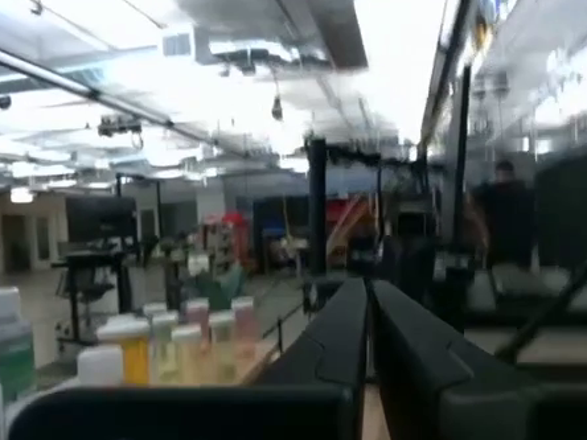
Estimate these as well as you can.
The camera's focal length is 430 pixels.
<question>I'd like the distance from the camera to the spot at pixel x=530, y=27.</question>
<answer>Approximately 343 centimetres.</answer>
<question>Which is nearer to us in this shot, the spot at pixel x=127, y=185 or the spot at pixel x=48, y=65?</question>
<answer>The spot at pixel x=48, y=65 is closest.</answer>
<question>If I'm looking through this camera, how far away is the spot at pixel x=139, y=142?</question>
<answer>506 centimetres from the camera.</answer>
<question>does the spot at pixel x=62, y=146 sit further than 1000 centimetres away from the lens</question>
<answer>no</answer>
